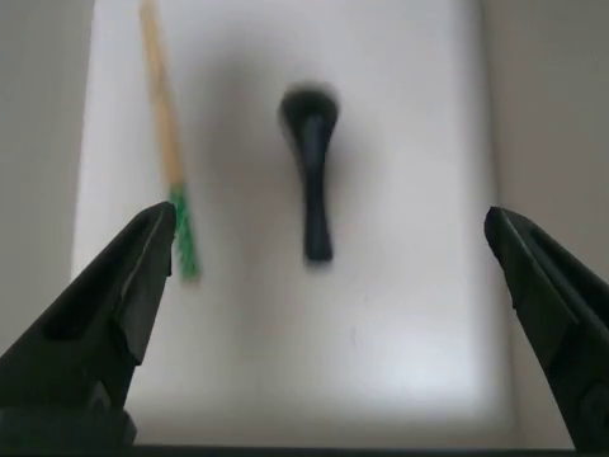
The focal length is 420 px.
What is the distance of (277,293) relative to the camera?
0.328 m

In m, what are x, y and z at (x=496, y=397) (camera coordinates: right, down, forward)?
(0.140, 0.124, 0.302)

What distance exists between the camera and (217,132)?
0.329 metres

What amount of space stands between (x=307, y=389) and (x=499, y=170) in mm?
222

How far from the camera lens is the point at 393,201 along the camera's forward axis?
1.106 feet

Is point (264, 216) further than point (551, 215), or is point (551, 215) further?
point (264, 216)

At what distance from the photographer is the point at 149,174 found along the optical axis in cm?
33.4

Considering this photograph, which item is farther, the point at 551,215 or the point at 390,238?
the point at 390,238

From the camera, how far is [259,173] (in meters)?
0.336

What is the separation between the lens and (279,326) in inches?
12.70

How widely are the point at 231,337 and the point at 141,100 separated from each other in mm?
201

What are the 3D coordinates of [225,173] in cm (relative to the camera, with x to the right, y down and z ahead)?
(-6.4, -4.4, 33.4)

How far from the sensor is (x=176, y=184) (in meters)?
0.334

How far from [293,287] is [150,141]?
0.164 metres

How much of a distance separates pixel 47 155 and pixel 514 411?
0.380m

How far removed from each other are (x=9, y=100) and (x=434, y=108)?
0.303m

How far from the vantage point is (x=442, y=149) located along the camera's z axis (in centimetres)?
33.9

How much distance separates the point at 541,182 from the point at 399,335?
5.77 inches

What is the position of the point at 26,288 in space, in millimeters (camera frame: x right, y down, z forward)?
(-181, 39, 267)

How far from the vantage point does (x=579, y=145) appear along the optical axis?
22.5 centimetres
